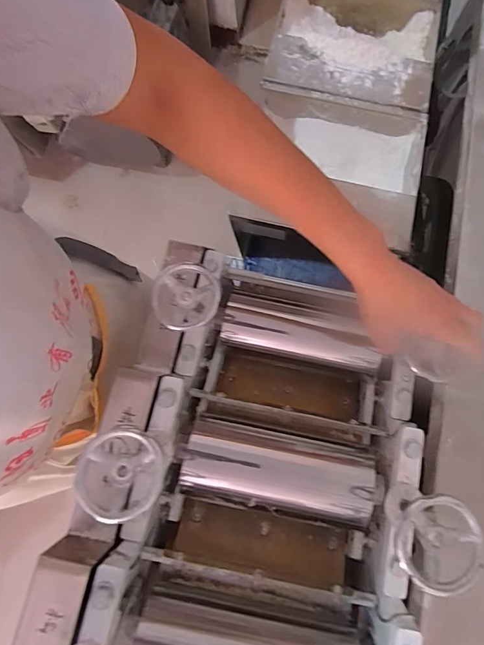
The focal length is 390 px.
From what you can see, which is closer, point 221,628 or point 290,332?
point 221,628

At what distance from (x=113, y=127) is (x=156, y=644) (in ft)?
4.314

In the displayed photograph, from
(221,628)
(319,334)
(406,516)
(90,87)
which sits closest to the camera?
(90,87)

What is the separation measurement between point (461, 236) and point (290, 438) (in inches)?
13.73

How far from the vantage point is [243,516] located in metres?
0.562

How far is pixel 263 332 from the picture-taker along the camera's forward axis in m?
0.558

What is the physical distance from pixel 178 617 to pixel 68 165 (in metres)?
1.653

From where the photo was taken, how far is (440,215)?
0.806 m

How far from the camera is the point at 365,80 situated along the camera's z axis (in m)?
0.585

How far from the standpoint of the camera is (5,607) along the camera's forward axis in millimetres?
1567

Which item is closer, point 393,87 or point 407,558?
point 407,558

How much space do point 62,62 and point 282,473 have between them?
0.457m

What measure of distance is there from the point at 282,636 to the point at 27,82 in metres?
0.553

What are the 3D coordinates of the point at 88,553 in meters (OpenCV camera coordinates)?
(-0.146, 0.221, 0.435)

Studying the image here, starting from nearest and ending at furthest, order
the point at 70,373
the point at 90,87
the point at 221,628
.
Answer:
the point at 90,87 < the point at 70,373 < the point at 221,628

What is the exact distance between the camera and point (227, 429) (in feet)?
1.679

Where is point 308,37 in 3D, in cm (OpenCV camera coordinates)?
(11.6, -49.6, 60.1)

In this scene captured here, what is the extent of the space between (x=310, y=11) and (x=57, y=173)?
131.1 centimetres

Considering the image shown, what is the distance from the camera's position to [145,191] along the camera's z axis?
1.651 meters

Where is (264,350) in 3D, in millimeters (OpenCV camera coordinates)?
(37, 34, 562)

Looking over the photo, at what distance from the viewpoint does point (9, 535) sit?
1596mm

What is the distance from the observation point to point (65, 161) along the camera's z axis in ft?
5.287

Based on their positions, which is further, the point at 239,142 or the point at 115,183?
the point at 115,183
